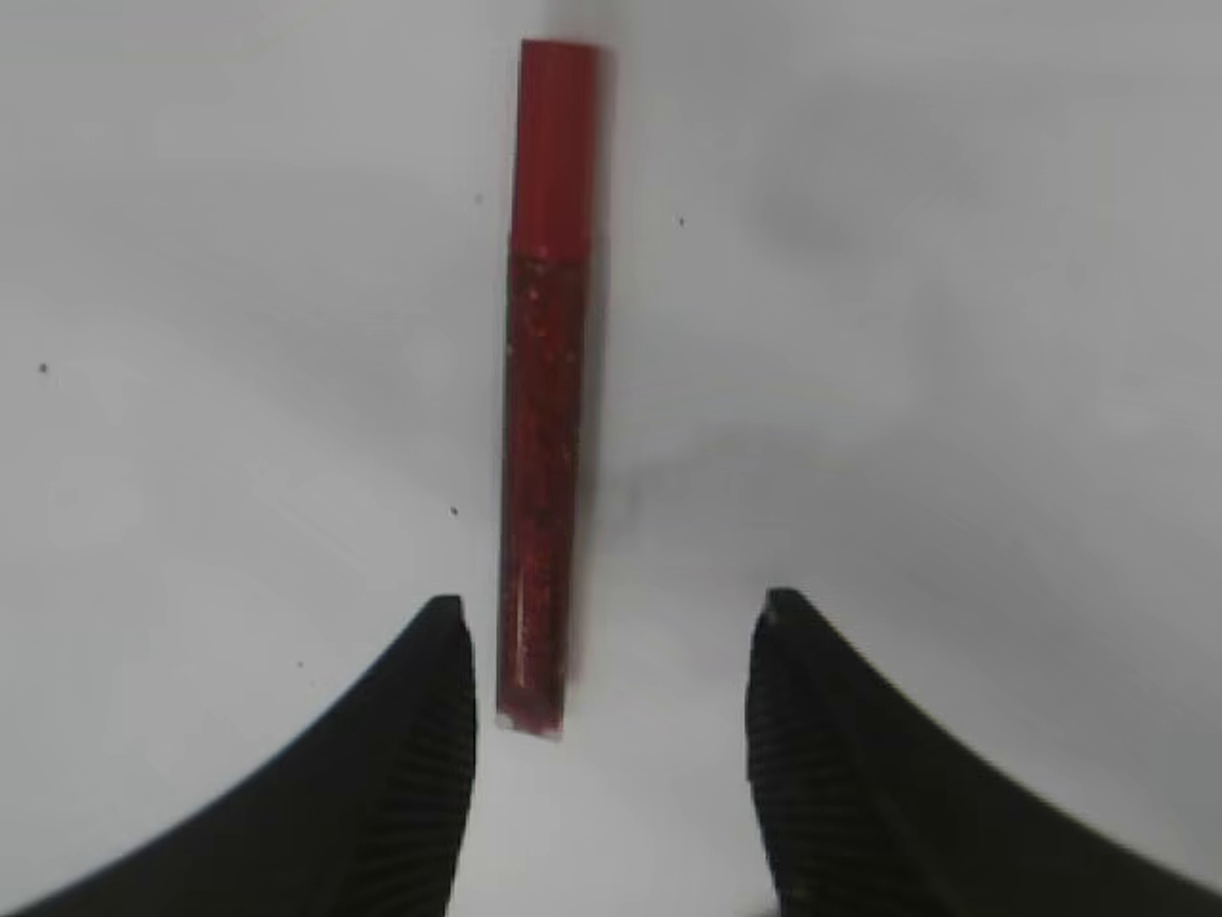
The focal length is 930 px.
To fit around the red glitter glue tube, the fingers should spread 1.5 cm.
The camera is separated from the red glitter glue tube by 16.2 cm.
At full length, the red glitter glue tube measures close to 12.9 cm.
